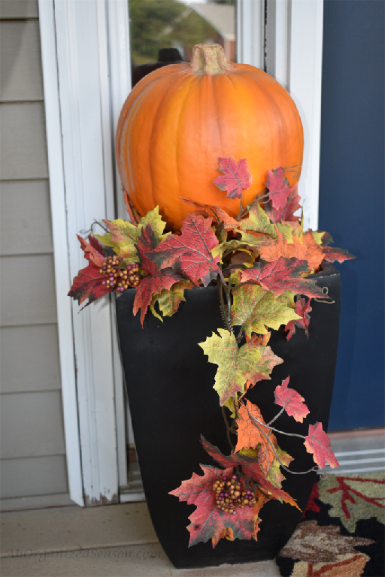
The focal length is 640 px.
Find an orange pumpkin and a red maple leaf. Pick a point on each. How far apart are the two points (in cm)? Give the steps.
Orange pumpkin: pixel (203, 133), depth ≈ 108.2 cm
Red maple leaf: pixel (153, 272), depth ≈ 104.8 cm
Offset across the image ≈ 25.2 cm
Depth offset = 108.2 - 104.8 = 3.4 cm
Distance = √(offset across the image² + depth offset²) = √(25.2² + 3.4²) = 25.4 cm
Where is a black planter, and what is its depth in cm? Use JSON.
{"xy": [198, 413], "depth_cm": 115.4}
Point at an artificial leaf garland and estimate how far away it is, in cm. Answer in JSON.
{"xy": [249, 304], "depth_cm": 103.2}
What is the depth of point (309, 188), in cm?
143.4
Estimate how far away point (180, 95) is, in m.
1.09
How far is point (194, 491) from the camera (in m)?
1.05
